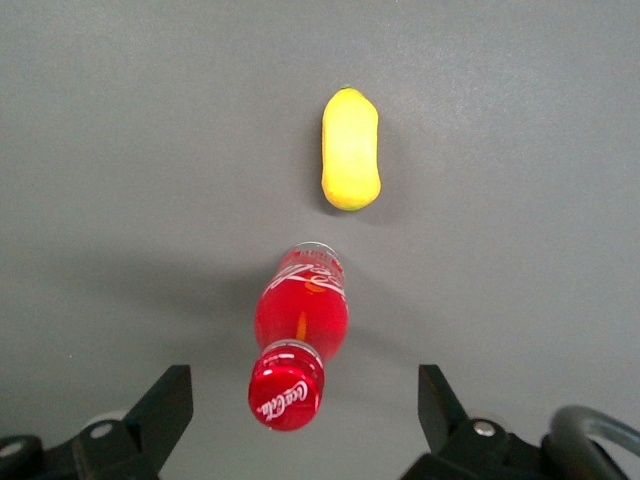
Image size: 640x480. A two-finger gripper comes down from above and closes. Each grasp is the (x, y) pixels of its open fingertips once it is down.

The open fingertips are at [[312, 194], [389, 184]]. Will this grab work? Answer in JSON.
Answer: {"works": true}

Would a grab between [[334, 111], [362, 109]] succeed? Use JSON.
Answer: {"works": false, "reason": "too_narrow"}

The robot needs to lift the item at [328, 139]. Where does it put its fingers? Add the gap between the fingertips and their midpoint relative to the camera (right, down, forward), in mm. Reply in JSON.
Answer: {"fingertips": [[307, 154], [387, 148]], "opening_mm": 59, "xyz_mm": [17, -65, 283]}

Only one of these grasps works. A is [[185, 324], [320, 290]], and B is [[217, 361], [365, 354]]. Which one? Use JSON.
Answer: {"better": "B", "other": "slips"}

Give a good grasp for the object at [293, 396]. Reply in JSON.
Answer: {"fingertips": [[234, 350], [346, 368]]}

